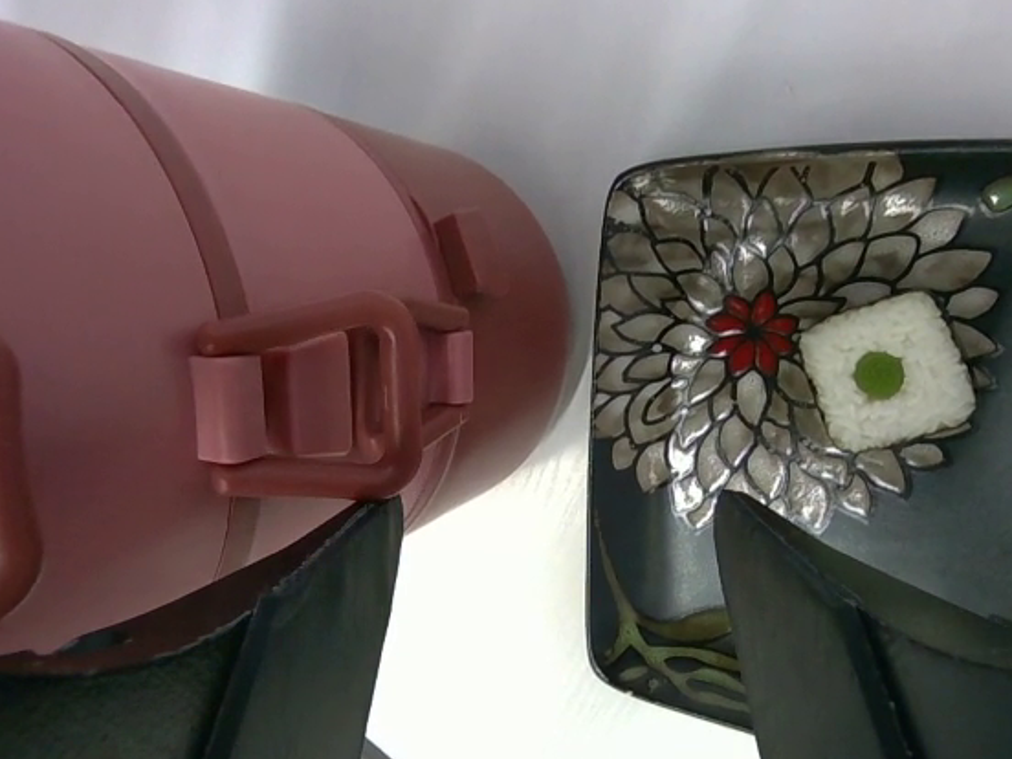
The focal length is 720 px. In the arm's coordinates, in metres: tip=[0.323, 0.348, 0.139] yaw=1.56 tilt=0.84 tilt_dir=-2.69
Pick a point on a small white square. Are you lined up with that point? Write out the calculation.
Small white square: pixel (901, 325)
Spot straight below the gripper: (706, 427)
Offset right in the picture: about 0.062 m
Offset up in the picture: about 0.036 m
Picture right, in the arm's axes = (cos(yaw), sin(yaw)) = (cos(1.56), sin(1.56)) = (0.011, 1.000)
Picture up, in the arm's axes = (-sin(yaw), cos(yaw)) = (-1.000, 0.011)
Move = offset right * picture right + offset up * picture up = 0.062 * (0.011, 1.000) + 0.036 * (-1.000, 0.011) = (-0.035, 0.062) m
Target = tip + move = (0.323, 0.348) + (-0.035, 0.062) = (0.288, 0.410) m
Distance to move = sqrt((-0.035)^2 + 0.062^2) = 0.071 m
Lined up (within 0.02 m)? 0.071 >= 0.02, so no
